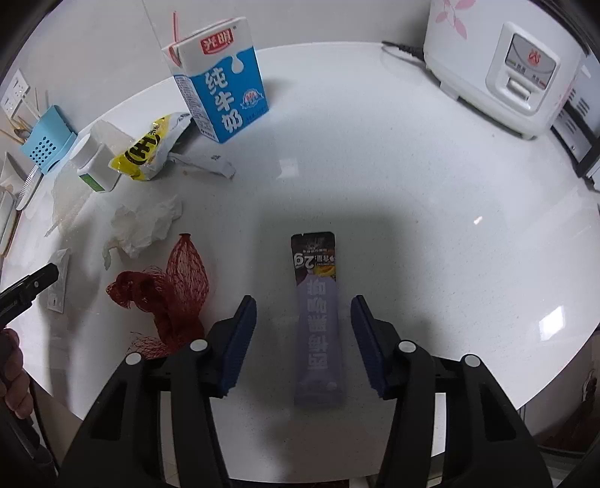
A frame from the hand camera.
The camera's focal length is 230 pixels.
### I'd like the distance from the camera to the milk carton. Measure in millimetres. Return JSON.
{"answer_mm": 144}

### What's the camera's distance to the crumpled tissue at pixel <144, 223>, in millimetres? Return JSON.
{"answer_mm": 149}

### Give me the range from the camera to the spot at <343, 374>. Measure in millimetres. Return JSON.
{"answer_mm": 114}

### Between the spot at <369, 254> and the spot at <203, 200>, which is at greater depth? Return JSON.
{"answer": "spot at <203, 200>"}

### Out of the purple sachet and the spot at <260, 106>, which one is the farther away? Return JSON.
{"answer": "spot at <260, 106>"}

